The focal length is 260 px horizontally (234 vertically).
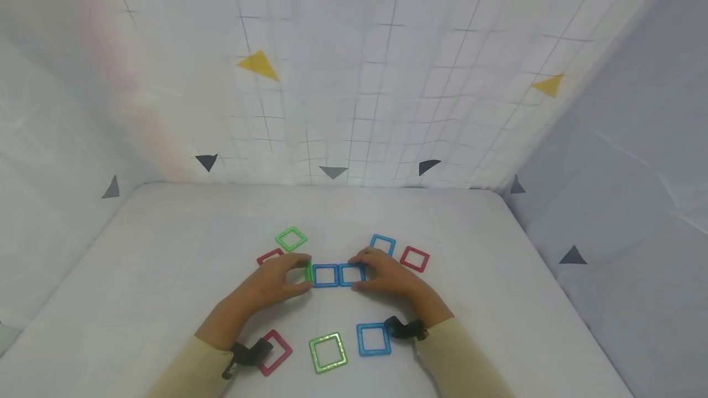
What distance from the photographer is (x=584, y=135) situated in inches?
22.24

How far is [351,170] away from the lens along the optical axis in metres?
0.708

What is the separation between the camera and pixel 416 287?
455 millimetres

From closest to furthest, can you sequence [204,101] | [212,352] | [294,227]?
[212,352]
[204,101]
[294,227]

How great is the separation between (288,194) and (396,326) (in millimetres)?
452

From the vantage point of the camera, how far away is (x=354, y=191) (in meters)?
0.757

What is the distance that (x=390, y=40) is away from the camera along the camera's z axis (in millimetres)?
454

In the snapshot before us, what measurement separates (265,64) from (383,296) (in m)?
0.516

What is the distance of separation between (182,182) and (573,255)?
95.8 centimetres

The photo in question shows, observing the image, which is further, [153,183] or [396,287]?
[153,183]

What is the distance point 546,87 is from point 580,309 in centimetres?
49.9

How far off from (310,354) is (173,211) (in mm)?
500

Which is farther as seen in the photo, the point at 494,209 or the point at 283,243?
the point at 494,209

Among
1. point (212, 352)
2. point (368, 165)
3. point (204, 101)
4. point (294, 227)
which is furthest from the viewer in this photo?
point (368, 165)

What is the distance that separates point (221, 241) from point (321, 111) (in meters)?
0.402

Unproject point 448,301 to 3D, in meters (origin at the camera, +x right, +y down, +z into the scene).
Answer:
(0.207, 0.225, 0.531)

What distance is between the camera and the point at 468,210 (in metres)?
0.724

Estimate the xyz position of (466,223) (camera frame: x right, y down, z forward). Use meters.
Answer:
(0.317, 0.066, 0.690)

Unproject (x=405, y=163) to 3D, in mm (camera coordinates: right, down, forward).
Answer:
(159, -110, 707)

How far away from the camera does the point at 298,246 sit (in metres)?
0.592

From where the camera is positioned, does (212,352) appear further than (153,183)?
No

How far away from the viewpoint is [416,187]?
77.9 cm

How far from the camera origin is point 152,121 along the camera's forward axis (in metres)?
0.545
